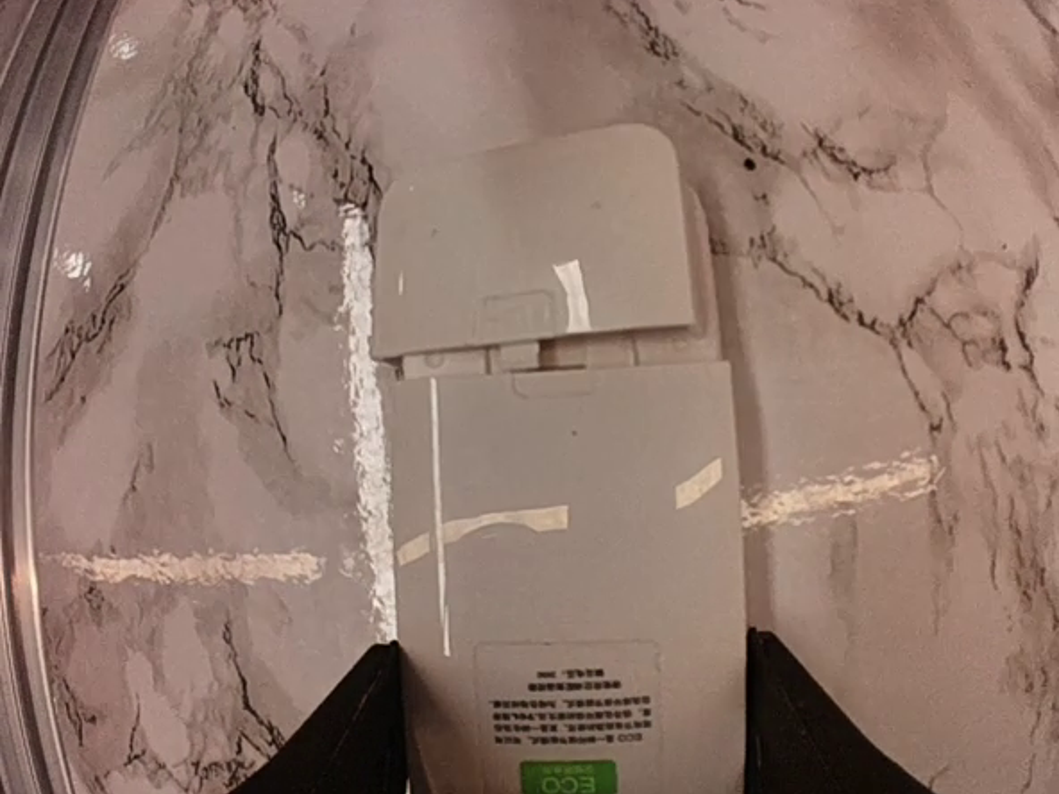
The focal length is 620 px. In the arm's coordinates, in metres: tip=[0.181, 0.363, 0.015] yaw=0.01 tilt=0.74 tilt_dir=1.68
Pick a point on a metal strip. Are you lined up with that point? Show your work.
Metal strip: pixel (45, 120)
Spot straight below the gripper: (572, 670)
Error right in the picture ≈ -0.182 m
Error up in the picture ≈ 0.146 m
Picture right, in the arm's axes = (cos(yaw), sin(yaw)) = (cos(0.01), sin(0.01)) = (1.000, 0.010)
Picture up, in the arm's axes = (-sin(yaw), cos(yaw)) = (-0.010, 1.000)
Move = error right × picture right + error up × picture up = -0.182 × (1.000, 0.010) + 0.146 × (-0.010, 1.000) = (-0.183, 0.144) m
Target = tip + move = (0.181, 0.363) + (-0.183, 0.144) = (-0.002, 0.507) m
Distance to move = √((-0.183)² + 0.144²) = 0.233 m
Lined up (within 0.02 m)? 0.233 ≥ 0.02, so no
